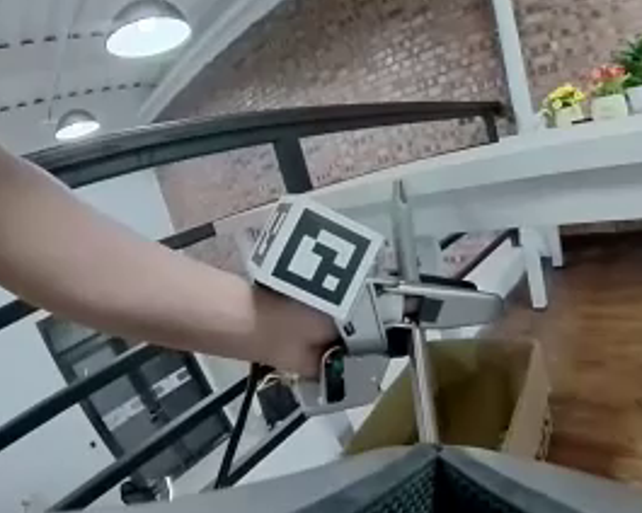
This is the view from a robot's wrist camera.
### Hey, which is nearer the camera, the spot at (507, 378) or the spot at (243, 20)?
the spot at (507, 378)

### Camera distance of the spot at (451, 61)? Report lengths in cm.
203 cm

### Is the spot at (347, 76) nearer the camera than the spot at (531, 407), or is it the reverse?
the spot at (531, 407)

### What's the depth of the spot at (524, 27) in this frame? Report lengths in cm.
162 cm

### At what distance from the camera does the spot at (350, 431) appear? Report lengths in cm.
73 cm

